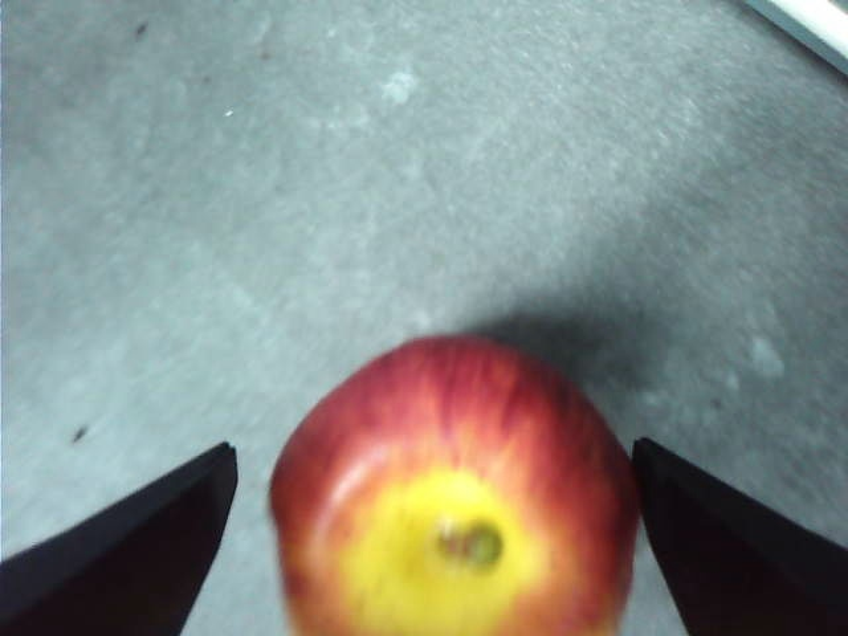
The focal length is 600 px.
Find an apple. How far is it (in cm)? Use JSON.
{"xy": [455, 497], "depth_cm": 9.7}
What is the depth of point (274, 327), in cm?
16.9
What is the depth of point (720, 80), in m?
0.16
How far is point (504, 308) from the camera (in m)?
0.16
